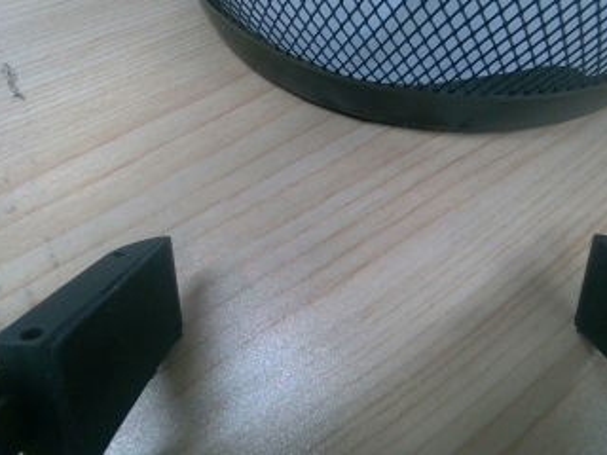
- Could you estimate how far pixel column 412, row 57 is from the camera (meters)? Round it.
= 0.16
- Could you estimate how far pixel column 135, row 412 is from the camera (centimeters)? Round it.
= 12
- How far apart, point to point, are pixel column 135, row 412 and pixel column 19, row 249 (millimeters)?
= 74
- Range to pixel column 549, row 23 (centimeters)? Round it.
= 14
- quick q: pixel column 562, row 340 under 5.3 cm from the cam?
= No
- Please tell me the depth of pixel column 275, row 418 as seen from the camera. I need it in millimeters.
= 121
